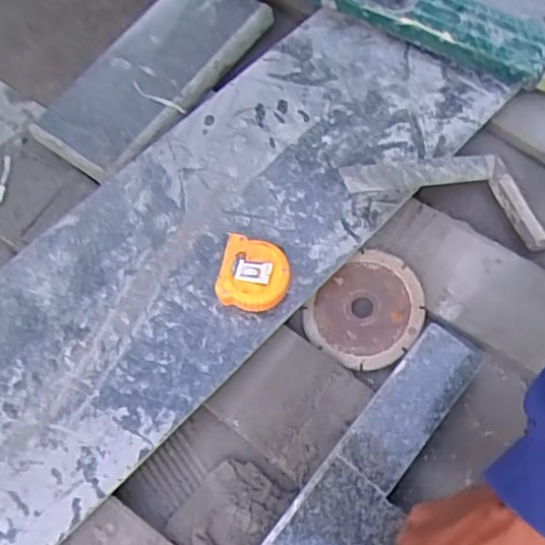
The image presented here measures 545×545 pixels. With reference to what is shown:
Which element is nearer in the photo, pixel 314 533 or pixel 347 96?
pixel 314 533

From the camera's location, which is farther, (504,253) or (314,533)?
(504,253)

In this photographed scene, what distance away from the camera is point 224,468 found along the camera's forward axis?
0.519 meters

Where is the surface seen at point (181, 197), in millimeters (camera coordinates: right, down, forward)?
(-82, -68, 572)

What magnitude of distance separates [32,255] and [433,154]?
1.225ft

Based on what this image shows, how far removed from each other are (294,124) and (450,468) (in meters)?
0.336

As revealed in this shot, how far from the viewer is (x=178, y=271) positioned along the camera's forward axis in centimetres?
54.7

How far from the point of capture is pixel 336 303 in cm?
56.3

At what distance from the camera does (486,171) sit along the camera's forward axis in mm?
601

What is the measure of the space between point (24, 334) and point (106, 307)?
7.0 centimetres

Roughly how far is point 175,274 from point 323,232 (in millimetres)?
134

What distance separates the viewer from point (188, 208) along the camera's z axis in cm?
56.9

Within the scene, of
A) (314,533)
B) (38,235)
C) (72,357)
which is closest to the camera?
(314,533)

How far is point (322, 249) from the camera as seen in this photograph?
1.813 feet

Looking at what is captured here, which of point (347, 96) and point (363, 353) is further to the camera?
point (347, 96)

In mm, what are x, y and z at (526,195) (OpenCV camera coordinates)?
(245, -74, 601)

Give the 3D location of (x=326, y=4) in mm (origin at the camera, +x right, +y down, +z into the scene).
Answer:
(53, -265, 617)

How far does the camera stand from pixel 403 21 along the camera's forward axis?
60.5 centimetres

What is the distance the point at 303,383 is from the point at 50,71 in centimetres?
126.7

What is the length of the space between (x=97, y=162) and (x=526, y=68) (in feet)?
1.375

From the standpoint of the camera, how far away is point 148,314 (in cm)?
53.4

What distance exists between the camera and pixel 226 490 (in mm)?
510

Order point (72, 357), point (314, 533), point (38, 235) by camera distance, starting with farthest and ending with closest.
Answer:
point (38, 235), point (72, 357), point (314, 533)
